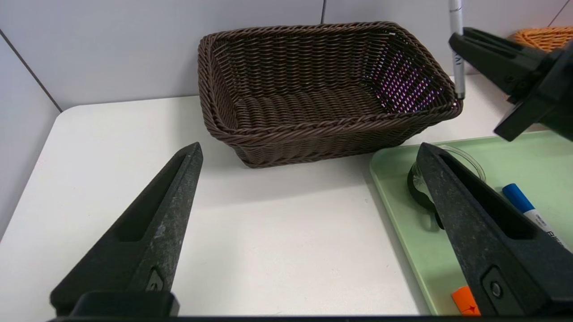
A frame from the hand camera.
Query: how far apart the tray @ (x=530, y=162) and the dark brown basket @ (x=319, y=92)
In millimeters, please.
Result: 316mm
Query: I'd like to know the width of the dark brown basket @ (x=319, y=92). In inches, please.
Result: 7.5in
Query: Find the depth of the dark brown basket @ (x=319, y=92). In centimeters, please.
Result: 46.7cm
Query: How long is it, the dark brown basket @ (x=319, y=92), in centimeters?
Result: 29.9cm
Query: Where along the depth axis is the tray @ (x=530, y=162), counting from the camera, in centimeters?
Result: 40.0cm
